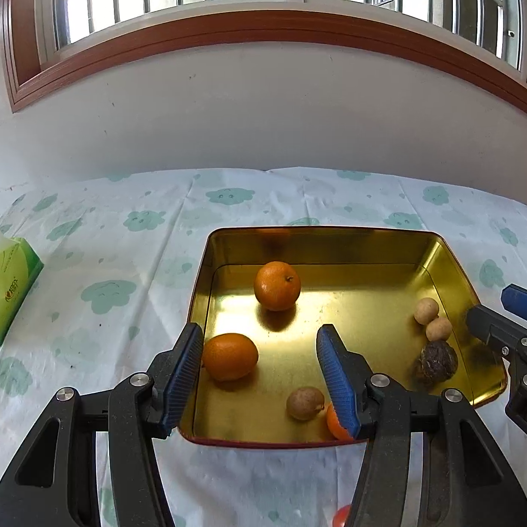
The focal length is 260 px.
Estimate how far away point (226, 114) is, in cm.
46.9
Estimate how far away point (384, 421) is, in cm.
5.6
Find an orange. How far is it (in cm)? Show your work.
Position in the image: (277, 282)
Edges: (277, 261), (277, 310)
Apparent span = 310 − 261 = 49 px
True span ≈ 4.1 cm
Distance = focal length × true span / apparent span = 260 × 4.1 / 49 = 21.8 cm
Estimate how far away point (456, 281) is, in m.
0.199
